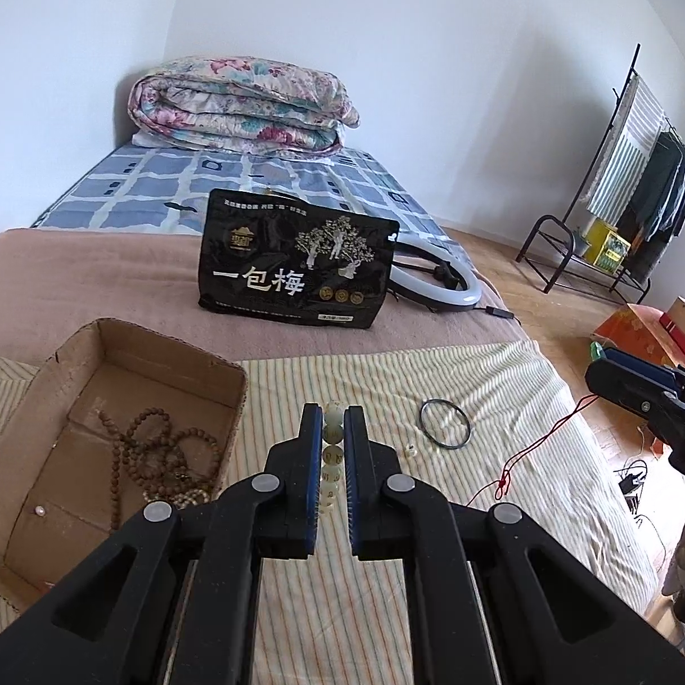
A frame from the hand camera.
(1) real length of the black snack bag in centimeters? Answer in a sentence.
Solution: The longest visible dimension of the black snack bag is 23.2 centimeters.
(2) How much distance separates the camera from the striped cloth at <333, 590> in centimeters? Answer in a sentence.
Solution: From the look of it, the striped cloth at <333, 590> is 22.1 centimeters from the camera.
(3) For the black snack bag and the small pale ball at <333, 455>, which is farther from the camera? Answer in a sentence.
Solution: Given the black snack bag and the small pale ball at <333, 455>, the farther one from the lens is the black snack bag.
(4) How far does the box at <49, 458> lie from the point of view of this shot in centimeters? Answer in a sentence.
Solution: The distance between the lens and the box at <49, 458> is 21.4 centimeters.
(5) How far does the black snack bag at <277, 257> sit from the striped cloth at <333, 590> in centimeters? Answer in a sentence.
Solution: The direct distance between the striped cloth at <333, 590> and the black snack bag at <277, 257> works out to 35.5 centimeters.
